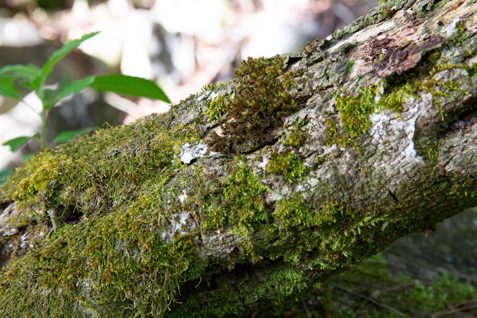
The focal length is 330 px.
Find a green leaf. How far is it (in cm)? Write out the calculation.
Position in the image: (129, 86)
Opposite edges: (95, 79), (164, 93)
Apparent size = sqrt((164 - 95)^2 + (93 - 79)^2) = 70 px
Actual size ≈ 6.2 cm
Depth = focal length * actual size / apparent size = 330 * 6.2 / 70 = 29.2 cm
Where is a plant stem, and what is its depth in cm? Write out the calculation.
Position in the image: (43, 129)
Opposite edges: (42, 148), (44, 109)
Apparent size = sqrt((44 - 42)^2 + (148 - 109)^2) = 39 px
Actual size ≈ 3.7 cm
Depth = focal length * actual size / apparent size = 330 * 3.7 / 39 = 31.3 cm
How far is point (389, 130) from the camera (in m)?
0.163
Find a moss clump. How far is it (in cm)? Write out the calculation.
Position in the image: (254, 105)
Opposite edges: (227, 152), (278, 57)
Apparent size = sqrt((278 - 227)^2 + (152 - 57)^2) = 108 px
Actual size ≈ 6.2 cm
Depth = focal length * actual size / apparent size = 330 * 6.2 / 108 = 18.9 cm
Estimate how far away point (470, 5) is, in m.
0.164
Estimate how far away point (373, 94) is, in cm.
16.9
